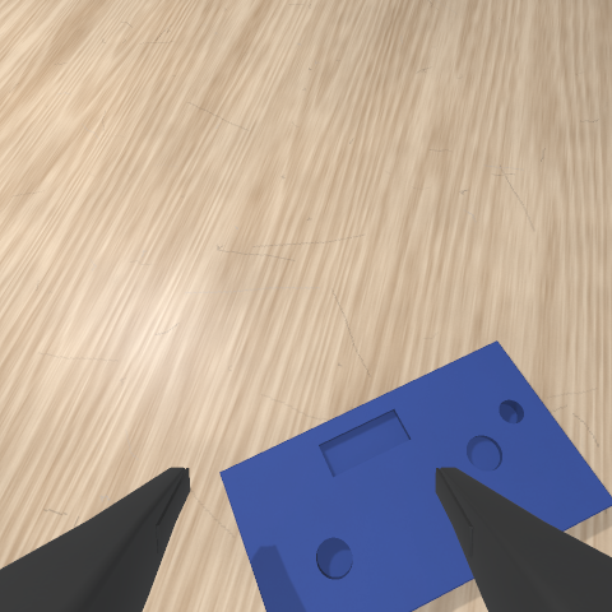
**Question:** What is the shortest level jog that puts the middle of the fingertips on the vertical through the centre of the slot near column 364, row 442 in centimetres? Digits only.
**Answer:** 2.6

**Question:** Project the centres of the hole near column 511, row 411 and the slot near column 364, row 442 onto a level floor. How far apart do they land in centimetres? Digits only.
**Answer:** 6.0

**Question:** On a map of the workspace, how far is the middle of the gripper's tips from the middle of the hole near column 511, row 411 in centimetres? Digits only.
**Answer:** 8.3

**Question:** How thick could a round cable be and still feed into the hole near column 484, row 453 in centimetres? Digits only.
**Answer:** 1.3

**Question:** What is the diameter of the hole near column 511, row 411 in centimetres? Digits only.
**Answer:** 0.9

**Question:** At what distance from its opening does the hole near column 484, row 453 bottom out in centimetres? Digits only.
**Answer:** 0.3

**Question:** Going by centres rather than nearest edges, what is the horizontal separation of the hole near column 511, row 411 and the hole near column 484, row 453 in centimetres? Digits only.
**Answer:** 2.1

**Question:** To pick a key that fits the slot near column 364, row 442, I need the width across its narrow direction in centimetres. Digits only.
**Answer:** 1.3

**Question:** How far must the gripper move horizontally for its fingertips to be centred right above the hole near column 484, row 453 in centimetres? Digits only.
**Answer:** 6.6

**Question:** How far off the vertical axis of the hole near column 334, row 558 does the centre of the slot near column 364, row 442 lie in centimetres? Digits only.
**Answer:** 4.3

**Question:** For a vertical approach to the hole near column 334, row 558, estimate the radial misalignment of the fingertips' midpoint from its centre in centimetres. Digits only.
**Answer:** 2.5

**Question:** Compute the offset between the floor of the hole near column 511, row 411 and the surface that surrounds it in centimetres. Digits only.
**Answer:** 0.7

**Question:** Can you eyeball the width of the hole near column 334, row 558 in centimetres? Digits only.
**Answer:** 1.3

